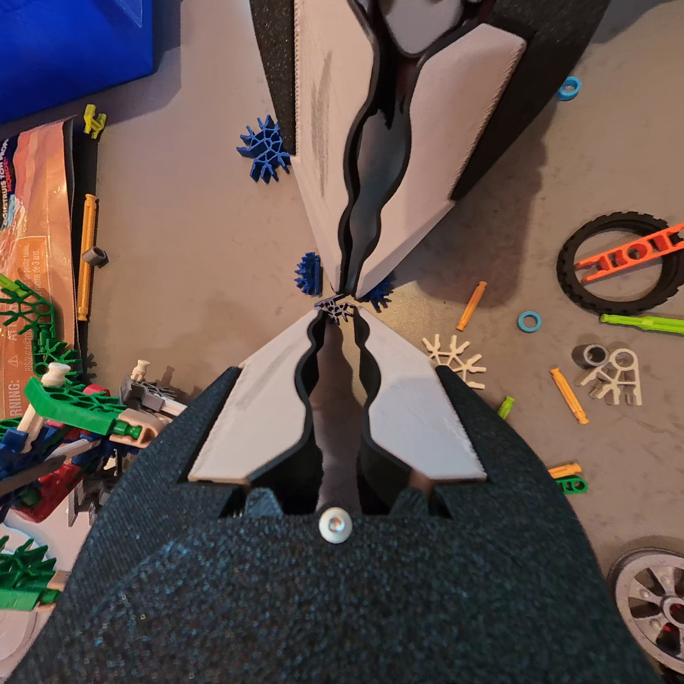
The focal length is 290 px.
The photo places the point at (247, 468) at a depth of 0.065 metres.
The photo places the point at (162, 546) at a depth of 0.052 metres.
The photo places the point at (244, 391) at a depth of 0.085 metres.
